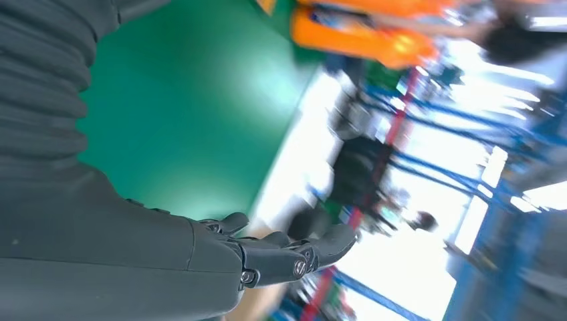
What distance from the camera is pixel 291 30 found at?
2.065 feet

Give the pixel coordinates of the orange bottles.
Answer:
(362, 37)
